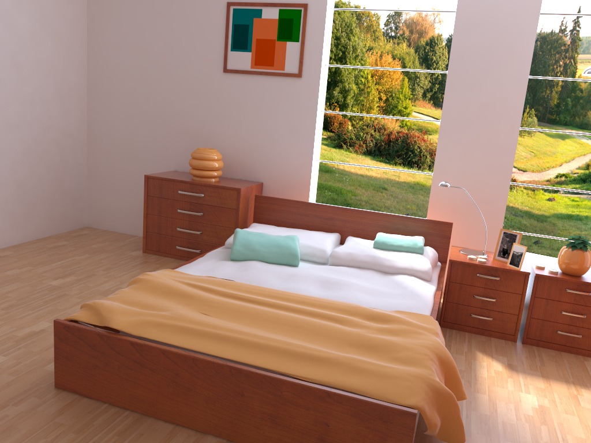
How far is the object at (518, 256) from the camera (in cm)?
290.1
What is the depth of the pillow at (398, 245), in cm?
328.8
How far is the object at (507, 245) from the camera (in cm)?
300.9
